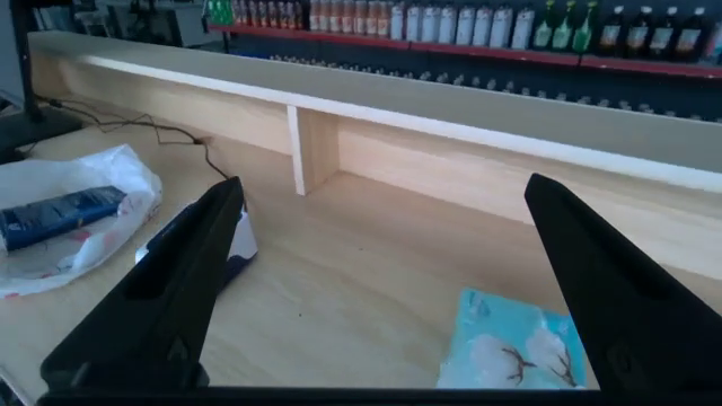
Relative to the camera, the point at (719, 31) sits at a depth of 142.3 centimetres.
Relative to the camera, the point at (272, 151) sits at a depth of 73.5 centimetres.
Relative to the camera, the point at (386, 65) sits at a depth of 224.4 centimetres.
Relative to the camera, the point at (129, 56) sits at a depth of 74.7 centimetres.
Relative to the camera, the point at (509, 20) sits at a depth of 178.3 centimetres.
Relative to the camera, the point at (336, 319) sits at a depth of 40.0 centimetres.
